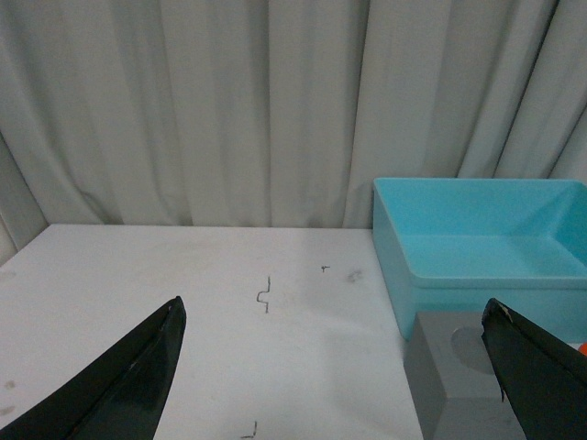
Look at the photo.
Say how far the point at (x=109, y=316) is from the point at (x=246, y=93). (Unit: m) Approximately 0.343 meters.
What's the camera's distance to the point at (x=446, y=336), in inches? I'd say 12.6 inches.
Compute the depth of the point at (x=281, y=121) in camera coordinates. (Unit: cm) Estimated at 51.0 centimeters.
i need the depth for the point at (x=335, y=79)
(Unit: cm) It's 47.8 centimeters away.
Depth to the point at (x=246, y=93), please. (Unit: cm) Around 49.8 centimeters.
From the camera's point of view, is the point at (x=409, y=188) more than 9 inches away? yes
